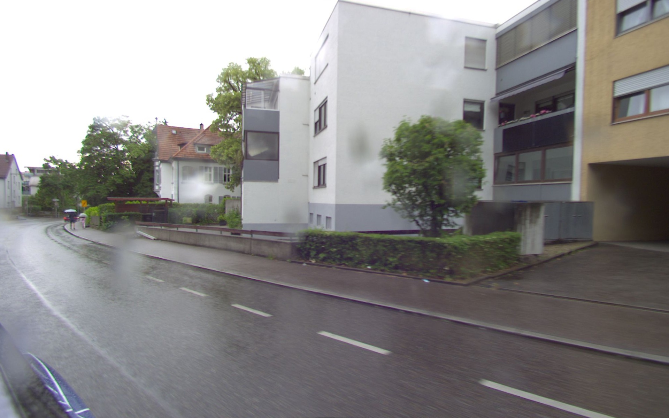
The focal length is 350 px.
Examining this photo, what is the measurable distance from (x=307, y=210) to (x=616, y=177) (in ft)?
46.0

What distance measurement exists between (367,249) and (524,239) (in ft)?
11.9

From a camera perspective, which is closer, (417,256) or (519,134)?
(417,256)

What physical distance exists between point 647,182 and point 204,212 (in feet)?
95.6

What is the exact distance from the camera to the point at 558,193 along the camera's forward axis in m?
13.3

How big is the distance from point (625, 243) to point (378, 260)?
31.7ft

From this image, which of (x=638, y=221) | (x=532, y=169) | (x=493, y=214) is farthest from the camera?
(x=532, y=169)

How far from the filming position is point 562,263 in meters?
8.58

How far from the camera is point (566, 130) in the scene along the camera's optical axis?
1287 centimetres

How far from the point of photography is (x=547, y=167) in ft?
45.9

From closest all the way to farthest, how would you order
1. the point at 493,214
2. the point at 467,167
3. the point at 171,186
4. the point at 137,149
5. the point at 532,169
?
the point at 467,167 → the point at 493,214 → the point at 532,169 → the point at 171,186 → the point at 137,149

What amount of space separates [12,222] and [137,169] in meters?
27.6

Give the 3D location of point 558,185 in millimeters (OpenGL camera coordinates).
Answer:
(8794, 845, -13345)

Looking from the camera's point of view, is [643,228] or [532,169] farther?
[532,169]

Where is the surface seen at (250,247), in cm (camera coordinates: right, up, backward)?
(-253, -124, -1120)

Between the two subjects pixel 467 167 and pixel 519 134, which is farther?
pixel 519 134

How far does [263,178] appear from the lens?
64.3 feet

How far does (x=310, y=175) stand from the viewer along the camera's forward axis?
64.6ft

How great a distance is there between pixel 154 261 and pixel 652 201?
18.0 metres

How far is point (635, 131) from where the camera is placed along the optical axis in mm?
10770

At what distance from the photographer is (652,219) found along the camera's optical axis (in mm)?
13018

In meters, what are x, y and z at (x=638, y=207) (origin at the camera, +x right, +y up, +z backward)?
(11.41, 0.00, -12.84)

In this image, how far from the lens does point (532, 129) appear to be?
14292 millimetres
